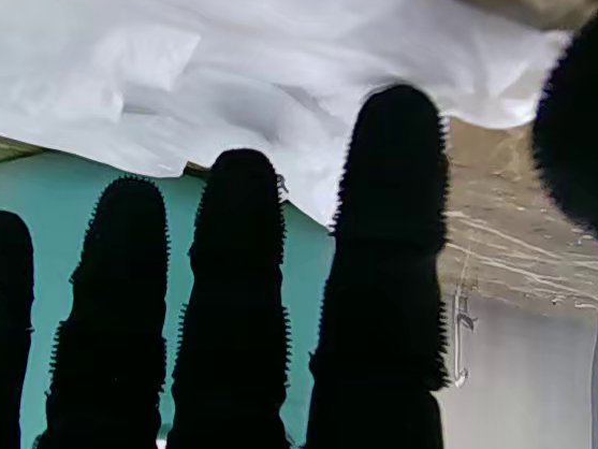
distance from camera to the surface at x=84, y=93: 13.0 centimetres
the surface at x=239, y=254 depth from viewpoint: 11.1 centimetres
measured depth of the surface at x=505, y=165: 16.3 centimetres
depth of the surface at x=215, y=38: 10.4 centimetres
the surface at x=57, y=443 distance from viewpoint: 9.0 centimetres
